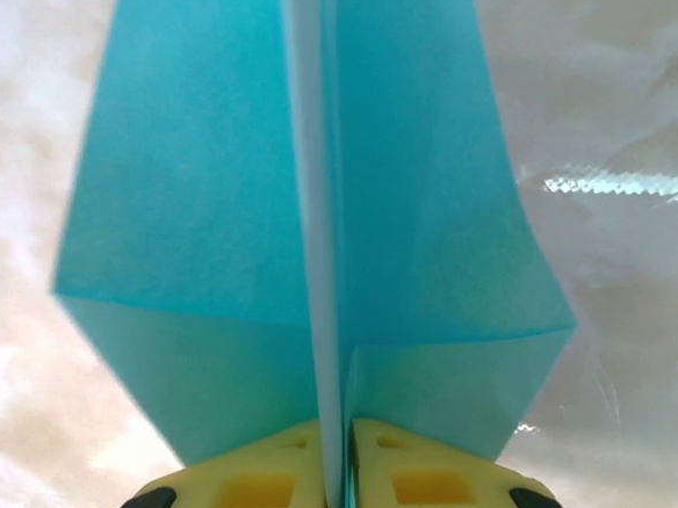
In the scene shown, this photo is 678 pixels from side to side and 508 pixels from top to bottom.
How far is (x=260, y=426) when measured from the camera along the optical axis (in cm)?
10.7

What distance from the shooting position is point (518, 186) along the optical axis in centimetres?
8.6

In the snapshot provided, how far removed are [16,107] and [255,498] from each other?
0.325 ft

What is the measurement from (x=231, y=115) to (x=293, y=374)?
0.057 meters

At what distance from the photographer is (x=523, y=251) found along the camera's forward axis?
0.087m

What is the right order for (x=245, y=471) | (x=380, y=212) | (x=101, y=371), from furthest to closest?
(x=101, y=371), (x=380, y=212), (x=245, y=471)

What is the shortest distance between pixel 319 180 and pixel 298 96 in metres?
0.016

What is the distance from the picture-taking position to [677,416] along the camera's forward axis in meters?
0.089

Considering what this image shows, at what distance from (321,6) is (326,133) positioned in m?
0.023

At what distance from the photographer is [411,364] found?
0.094 m

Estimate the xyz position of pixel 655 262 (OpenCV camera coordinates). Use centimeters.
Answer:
(5.9, 0.2, 8.4)

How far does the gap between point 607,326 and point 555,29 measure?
56 mm

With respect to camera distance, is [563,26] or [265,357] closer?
[563,26]

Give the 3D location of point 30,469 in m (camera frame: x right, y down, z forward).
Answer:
(-0.088, 0.061, 0.127)

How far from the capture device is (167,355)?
108 millimetres

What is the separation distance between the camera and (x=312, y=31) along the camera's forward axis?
0.086m

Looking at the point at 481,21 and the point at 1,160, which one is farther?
the point at 1,160

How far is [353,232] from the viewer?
0.300ft

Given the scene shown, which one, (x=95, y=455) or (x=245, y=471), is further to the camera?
(x=95, y=455)

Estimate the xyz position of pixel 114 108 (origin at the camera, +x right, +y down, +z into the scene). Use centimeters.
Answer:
(-4.8, -3.1, 9.8)

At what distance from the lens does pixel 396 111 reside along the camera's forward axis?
3.37 inches

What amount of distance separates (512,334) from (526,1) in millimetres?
61

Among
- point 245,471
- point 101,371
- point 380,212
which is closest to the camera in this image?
point 245,471
